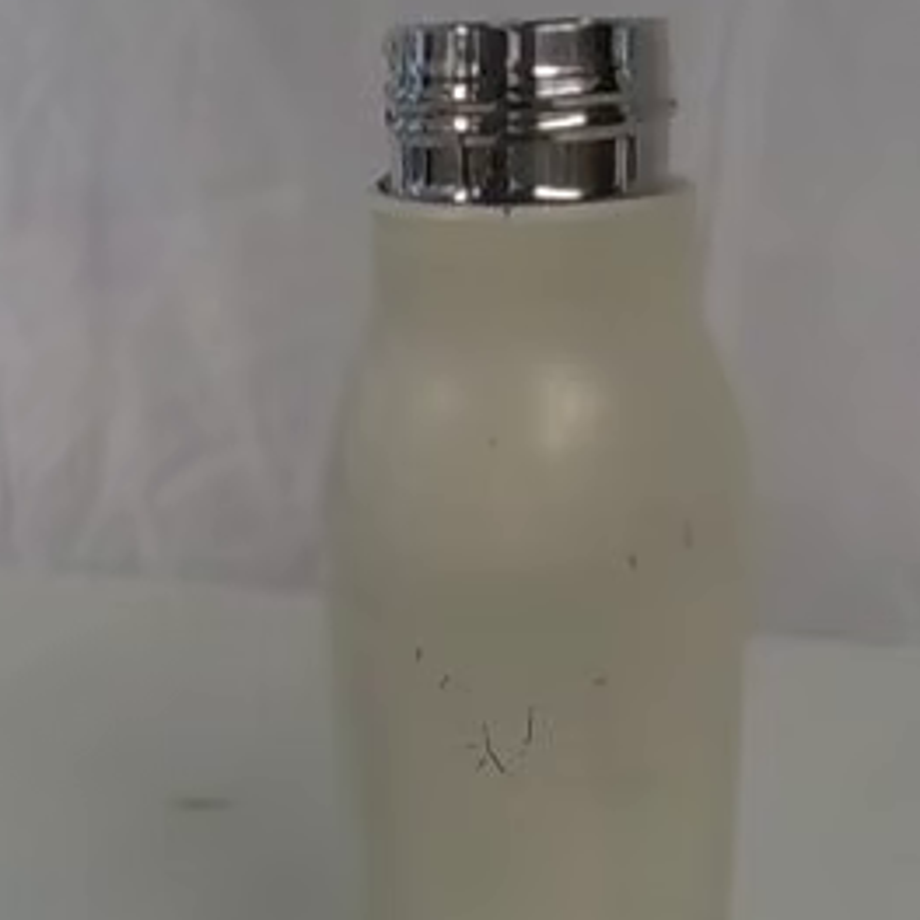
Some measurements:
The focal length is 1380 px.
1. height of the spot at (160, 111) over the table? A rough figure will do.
Its height is 19 centimetres.
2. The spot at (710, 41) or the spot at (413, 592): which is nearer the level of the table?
It's the spot at (413, 592).
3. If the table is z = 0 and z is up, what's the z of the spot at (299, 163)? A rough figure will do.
Its height is 17 centimetres.
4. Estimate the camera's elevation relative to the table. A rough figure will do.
The camera is at 23 centimetres.
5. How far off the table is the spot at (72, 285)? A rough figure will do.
Its height is 12 centimetres.
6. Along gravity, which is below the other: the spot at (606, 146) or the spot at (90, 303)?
It's the spot at (90, 303).
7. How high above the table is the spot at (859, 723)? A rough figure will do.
Its height is 0 centimetres.
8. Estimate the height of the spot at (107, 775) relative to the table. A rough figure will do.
Its height is 0 centimetres.
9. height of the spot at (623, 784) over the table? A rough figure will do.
Its height is 12 centimetres.
